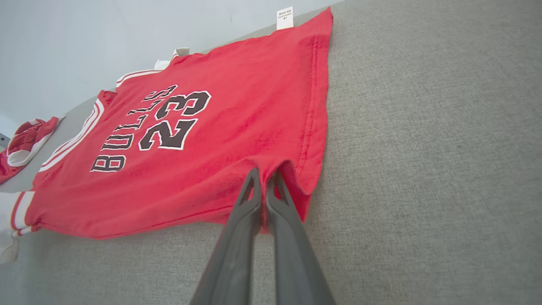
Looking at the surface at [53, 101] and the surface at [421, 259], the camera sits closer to the surface at [421, 259].
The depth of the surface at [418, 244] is 116 mm.
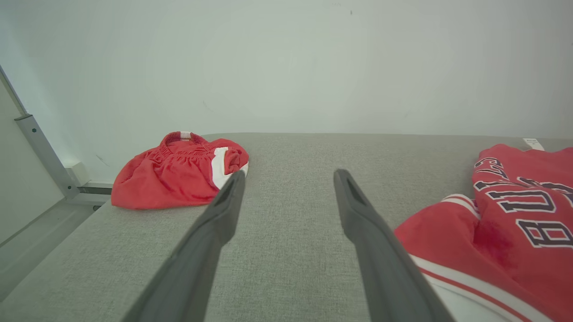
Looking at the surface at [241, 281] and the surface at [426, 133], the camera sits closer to the surface at [241, 281].
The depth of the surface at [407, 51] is 525 mm.
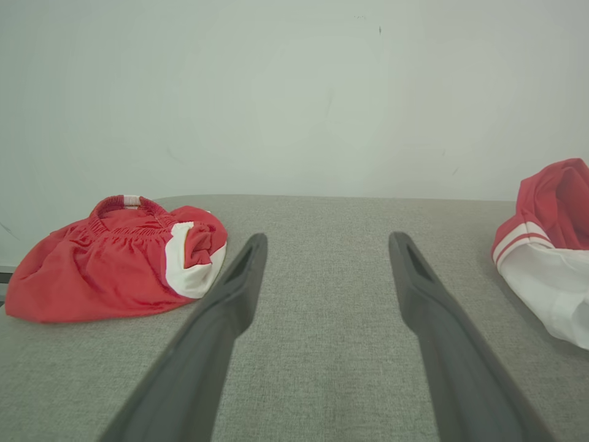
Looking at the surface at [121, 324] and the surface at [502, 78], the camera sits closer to the surface at [121, 324].
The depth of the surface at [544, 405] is 166 mm.
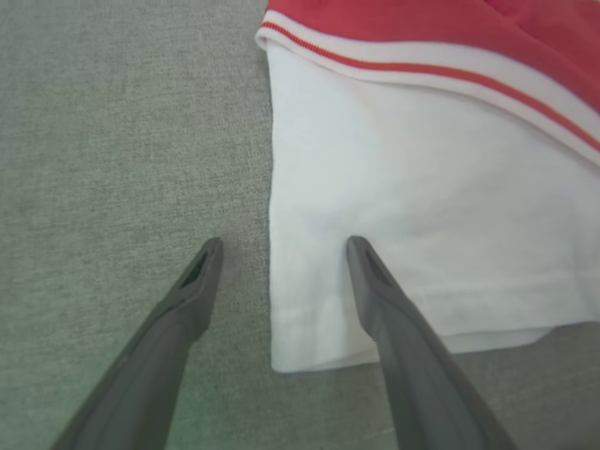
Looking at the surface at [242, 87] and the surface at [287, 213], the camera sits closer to the surface at [287, 213].
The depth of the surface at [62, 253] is 90 mm.
